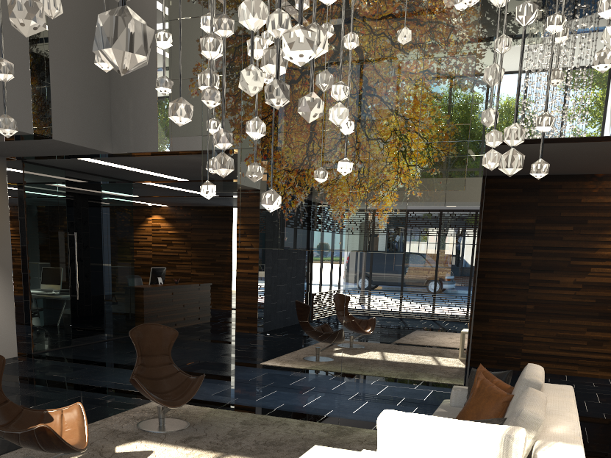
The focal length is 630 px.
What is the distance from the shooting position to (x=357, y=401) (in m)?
6.95

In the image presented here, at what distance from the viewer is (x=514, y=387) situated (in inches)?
174

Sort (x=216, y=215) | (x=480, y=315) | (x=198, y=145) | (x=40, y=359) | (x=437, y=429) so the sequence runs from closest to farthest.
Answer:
1. (x=437, y=429)
2. (x=198, y=145)
3. (x=40, y=359)
4. (x=480, y=315)
5. (x=216, y=215)

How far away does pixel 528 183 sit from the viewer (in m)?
9.53

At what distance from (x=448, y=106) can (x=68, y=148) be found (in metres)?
4.70

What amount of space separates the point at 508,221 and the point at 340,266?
3398 mm

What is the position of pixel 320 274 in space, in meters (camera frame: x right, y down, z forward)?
(0.17, 0.52, 7.46)

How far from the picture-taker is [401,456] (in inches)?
114

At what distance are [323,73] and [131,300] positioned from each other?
10.7 meters

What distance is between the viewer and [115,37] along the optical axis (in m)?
0.48

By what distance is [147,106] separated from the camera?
8362mm

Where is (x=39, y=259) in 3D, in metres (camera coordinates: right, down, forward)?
(-4.01, 0.45, 9.63)

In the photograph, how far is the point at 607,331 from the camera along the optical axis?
355 inches

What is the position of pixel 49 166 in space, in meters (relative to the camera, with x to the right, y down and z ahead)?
(-3.85, -0.91, 9.95)

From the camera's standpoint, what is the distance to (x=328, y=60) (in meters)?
6.57

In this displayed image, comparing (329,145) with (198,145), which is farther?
(198,145)

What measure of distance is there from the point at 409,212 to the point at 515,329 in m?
3.46

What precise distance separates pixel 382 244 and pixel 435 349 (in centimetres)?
130

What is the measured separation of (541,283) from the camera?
935 centimetres

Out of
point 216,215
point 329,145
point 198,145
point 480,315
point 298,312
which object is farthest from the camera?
point 216,215

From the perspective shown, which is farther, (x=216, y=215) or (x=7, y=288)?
(x=216, y=215)

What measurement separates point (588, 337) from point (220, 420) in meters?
5.81

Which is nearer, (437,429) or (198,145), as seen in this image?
(437,429)
